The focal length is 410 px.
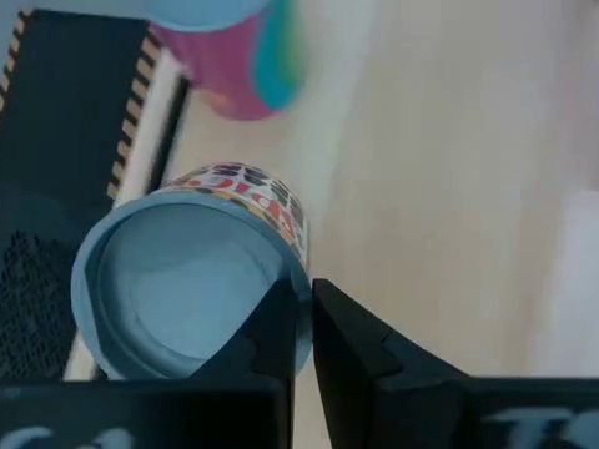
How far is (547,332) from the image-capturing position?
0.518 ft

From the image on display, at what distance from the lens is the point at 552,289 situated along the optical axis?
158mm

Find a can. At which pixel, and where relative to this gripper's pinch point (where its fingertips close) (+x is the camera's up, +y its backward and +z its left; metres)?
[189, 283], offset (0.004, 0.001, 0.031)

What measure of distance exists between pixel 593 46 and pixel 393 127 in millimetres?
78

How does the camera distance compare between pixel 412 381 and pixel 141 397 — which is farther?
pixel 412 381

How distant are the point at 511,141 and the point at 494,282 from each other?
0.054 m

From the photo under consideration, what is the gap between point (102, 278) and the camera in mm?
106

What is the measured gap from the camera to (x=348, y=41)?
16.5 centimetres

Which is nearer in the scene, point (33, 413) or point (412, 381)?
point (33, 413)

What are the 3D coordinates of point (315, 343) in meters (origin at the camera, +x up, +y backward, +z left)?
(-0.028, -0.094, -0.003)

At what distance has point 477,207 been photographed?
0.526 feet

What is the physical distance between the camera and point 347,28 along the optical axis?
6.49 inches

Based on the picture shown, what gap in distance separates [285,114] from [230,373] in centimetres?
12.5

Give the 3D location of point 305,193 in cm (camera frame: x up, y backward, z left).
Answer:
(1.2, -16.3, -0.2)

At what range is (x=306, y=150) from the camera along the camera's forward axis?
6.45 inches

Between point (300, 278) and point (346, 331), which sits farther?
point (300, 278)

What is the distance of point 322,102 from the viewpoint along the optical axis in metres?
0.164

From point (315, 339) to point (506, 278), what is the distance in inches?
3.90
